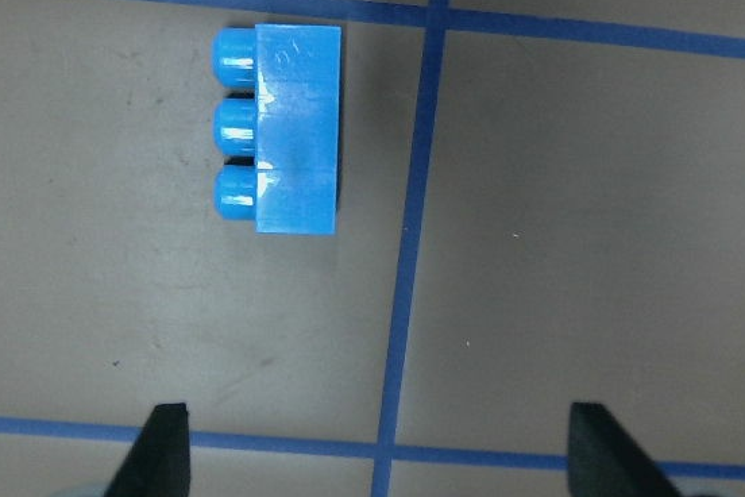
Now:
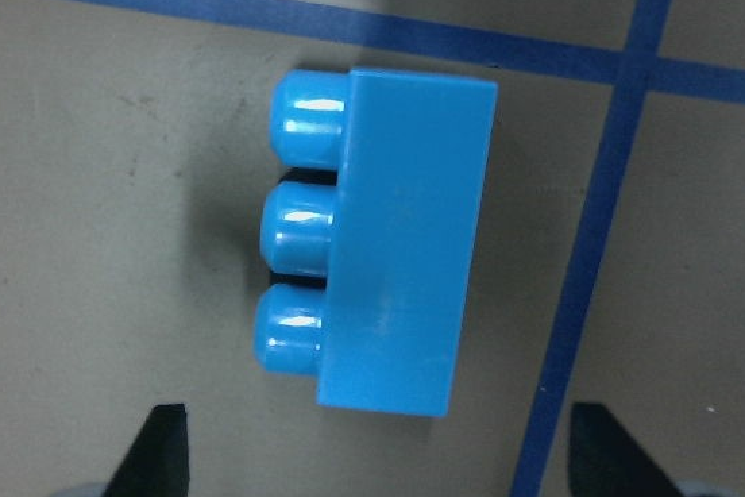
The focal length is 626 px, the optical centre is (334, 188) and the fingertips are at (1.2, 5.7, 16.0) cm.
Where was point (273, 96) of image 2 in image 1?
[212, 45]
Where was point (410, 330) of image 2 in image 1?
[307, 182]
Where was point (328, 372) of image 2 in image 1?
[260, 212]
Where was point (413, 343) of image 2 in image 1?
[309, 189]
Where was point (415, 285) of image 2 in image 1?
[307, 154]
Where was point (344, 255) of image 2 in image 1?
[263, 140]
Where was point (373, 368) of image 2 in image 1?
[286, 207]
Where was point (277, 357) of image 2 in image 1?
[228, 207]
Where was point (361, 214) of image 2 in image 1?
[270, 114]
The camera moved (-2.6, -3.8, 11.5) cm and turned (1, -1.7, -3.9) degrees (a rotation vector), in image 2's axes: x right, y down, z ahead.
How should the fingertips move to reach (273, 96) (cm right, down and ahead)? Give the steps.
In image 1: (212, 45)
Lens distortion: small
With the camera's turn undone = (212, 45) rotated by (-1, 1.7, 3.9) degrees = (241, 50)
Disparity in y = 50 - 96 = -46 px
Pixels from centre = 50 - 188 = -138 px
Depth = (focal length × move down - pixels from centre × move ahead) / disparity = (626 × (-3.8) - (-138) × 11.5) / (-46) = (-2378.8 - (-1587)) / (-46) = -791.8 / (-46) = 17.2 cm
Right of the camera = (x - centre x) × depth / focal length = (273 - 334) × 17.2 / 626 = -1.7 cm
Down from the camera = (y - centre y) × depth / focal length = (96 - 188) × 17.2 / 626 = -2.5 cm
Offset = (right, down, depth) - fingertips = (-1.7, -2.5, 17.2) - (1.2, 5.7, 16.0) = (-2.9, -8.2, 1.2) cm
Between the fingers? no
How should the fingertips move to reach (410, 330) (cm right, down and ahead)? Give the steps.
In image 1: (307, 182)
Lens distortion: small
With the camera's turn undone = (307, 182) rotated by (-1, 1.7, 3.9) degrees = (326, 192)
Disparity in y = 192 - 330 = -138 px
Pixels from centre = 192 - 188 = 4 px
Depth = (focal length × move down - pixels from centre × move ahead) / disparity = (626 × (-3.8) - 4 × 11.5) / (-138) = (-2378.8 - 46) / (-138) = -2424.8 / (-138) = 17.6 cm
Right of the camera = (x - centre x) × depth / focal length = (410 - 334) × 17.6 / 626 = 2.1 cm
Down from the camera = (y - centre y) × depth / focal length = (330 - 188) × 17.6 / 626 = 4.0 cm
Offset = (right, down, depth) - fingertips = (2.1, 4.0, 17.6) - (1.2, 5.7, 16.0) = (0.9, -1.7, 1.6) cm
Between the fingers? no
